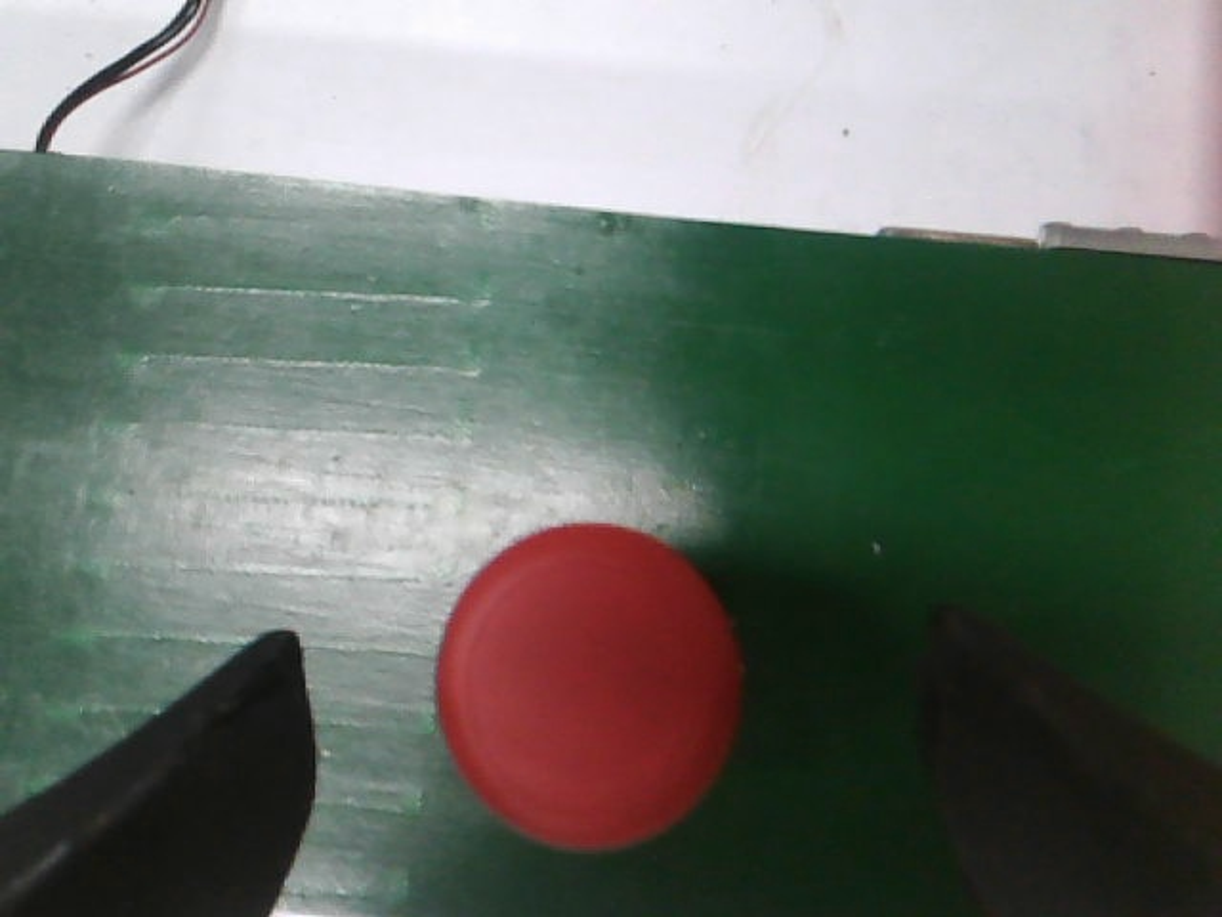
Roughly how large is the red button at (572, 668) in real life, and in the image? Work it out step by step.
Physical span ≈ 3.8 cm
Edges: (479, 575), (700, 796)
Span in the image = sqrt((700 - 479)^2 + (796 - 575)^2) = 313 px
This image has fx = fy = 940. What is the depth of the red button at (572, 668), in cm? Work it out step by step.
Depth = focal length * physical span / span in the image = 940 * 3.8 / 313 = 11.4 cm
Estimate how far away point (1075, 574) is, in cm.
18.7
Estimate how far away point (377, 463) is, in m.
0.20
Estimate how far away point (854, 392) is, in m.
0.19
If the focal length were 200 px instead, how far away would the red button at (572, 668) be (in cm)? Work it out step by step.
Depth = focal length * physical span / span in the image = 200 * 3.8 / 313 = 2.4 cm
